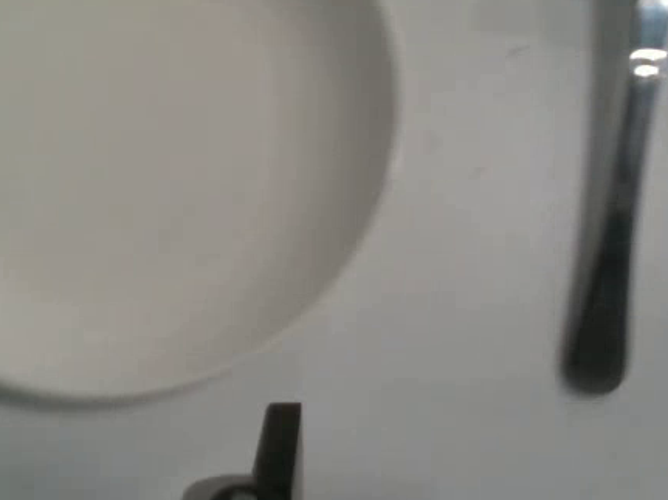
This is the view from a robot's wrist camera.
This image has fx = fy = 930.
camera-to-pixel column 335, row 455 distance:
31.2 centimeters.
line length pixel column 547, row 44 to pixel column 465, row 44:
3.0 centimeters.
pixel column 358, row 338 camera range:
31.6 centimeters.
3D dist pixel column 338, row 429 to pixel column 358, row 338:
3.1 centimeters.
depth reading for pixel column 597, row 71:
33.7 centimeters.
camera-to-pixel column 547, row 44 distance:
33.6 centimeters.
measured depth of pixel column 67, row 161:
30.5 centimeters.
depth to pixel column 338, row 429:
31.3 centimeters.
